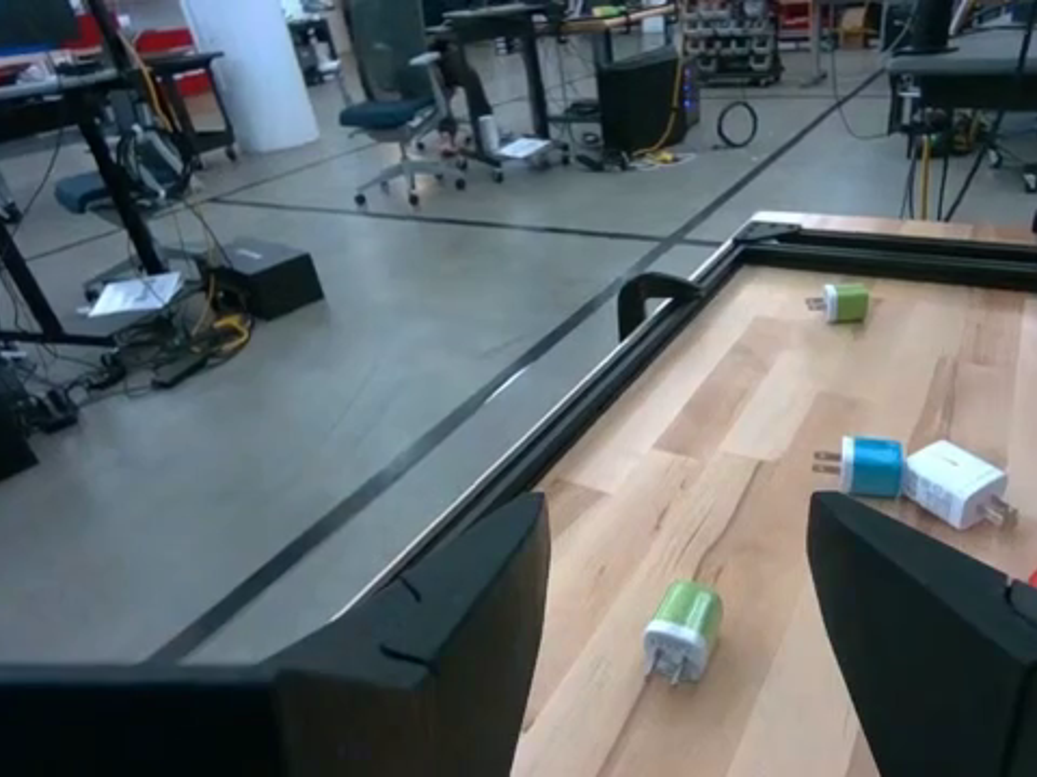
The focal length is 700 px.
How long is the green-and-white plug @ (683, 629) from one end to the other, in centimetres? 4.7 cm.
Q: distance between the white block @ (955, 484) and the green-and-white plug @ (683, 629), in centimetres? 18.2 cm.
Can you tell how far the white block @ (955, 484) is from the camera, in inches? 15.3 in.
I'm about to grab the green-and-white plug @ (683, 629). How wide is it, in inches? 1.3 in.
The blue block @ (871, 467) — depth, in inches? 16.3 in.
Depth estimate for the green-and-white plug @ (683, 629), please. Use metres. 0.319 m.
